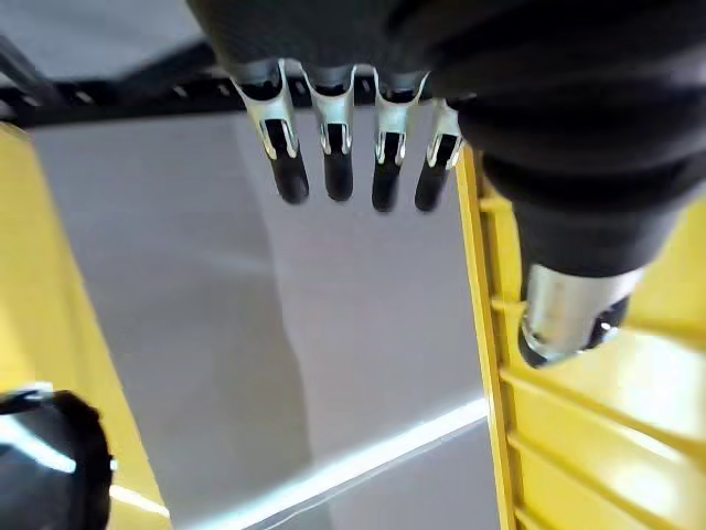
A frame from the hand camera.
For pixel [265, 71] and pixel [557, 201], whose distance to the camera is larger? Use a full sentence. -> Between pixel [265, 71] and pixel [557, 201], the more distant from the lens is pixel [265, 71].
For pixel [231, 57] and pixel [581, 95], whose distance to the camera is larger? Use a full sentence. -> Between pixel [231, 57] and pixel [581, 95], the more distant from the lens is pixel [231, 57].
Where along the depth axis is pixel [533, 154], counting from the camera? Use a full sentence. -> The estimated depth of pixel [533, 154] from the camera is 2.5 inches.
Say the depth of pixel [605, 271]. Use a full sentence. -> Pixel [605, 271] sits 3.1 inches from the camera.
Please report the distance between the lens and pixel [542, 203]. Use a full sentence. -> Along the camera's viewing axis, pixel [542, 203] is 2.8 inches out.
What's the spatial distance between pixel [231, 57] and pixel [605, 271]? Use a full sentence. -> distance from pixel [231, 57] to pixel [605, 271] is roughly 3.8 inches
